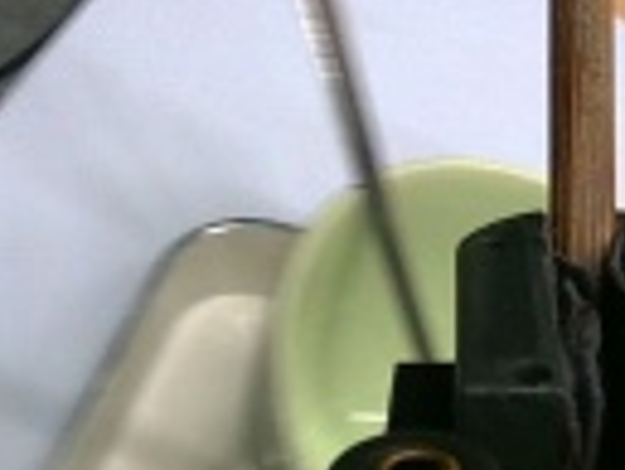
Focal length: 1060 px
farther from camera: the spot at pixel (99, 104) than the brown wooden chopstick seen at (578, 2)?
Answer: Yes.
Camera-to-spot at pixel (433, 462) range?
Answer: About 0.072 m.
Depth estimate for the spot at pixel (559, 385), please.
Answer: About 0.075 m.
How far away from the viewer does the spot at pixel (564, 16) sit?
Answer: About 0.105 m.
